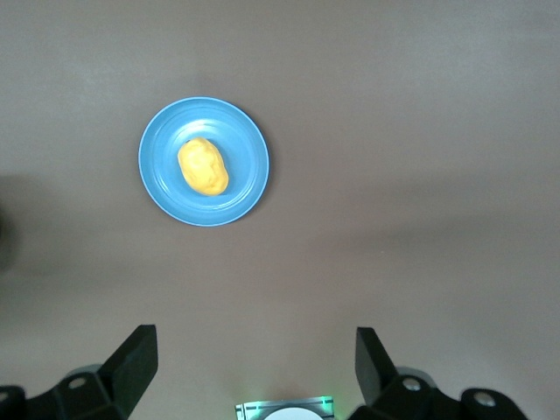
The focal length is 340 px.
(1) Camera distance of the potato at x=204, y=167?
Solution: 0.495 m.
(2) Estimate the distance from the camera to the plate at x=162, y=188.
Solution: 0.540 m.
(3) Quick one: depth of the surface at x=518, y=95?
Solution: 0.527 m.
